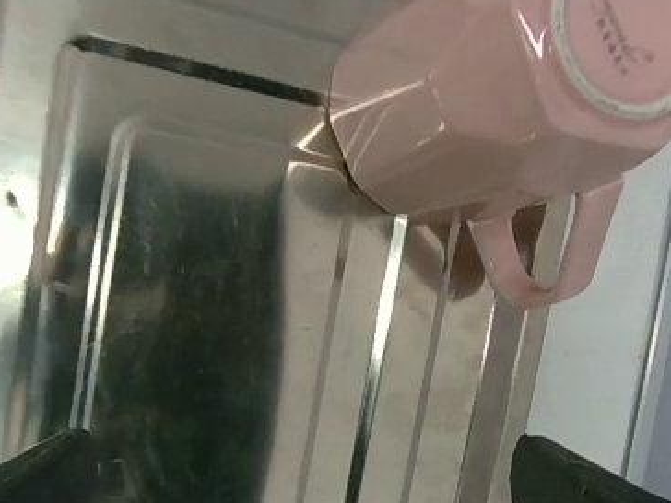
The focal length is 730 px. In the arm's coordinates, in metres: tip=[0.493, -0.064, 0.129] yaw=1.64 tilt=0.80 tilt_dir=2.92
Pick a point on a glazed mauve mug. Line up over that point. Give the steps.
Glazed mauve mug: at (552, 52)
Where the gripper would land: (213, 373)
Gap right in the image ≈ 0.063 m
Gap up in the image ≈ 0.087 m
Image right, in the arm's axes = (cos(yaw), sin(yaw)) = (cos(1.64), sin(1.64)) = (-0.069, 0.998)
Image up, in the arm's axes = (-sin(yaw), cos(yaw)) = (-0.998, -0.069)
Move = gap right × image right + gap up × image up = 0.063 × (-0.069, 0.998) + 0.087 × (-0.998, -0.069) = (-0.091, 0.057) m
Target = tip + move = (0.493, -0.064) + (-0.091, 0.057) = (0.402, -0.007) m
Distance to move = √((-0.091)² + 0.057²) = 0.107 m
Lined up before moving (within 0.02 m)? 0.107 ≥ 0.02, so no
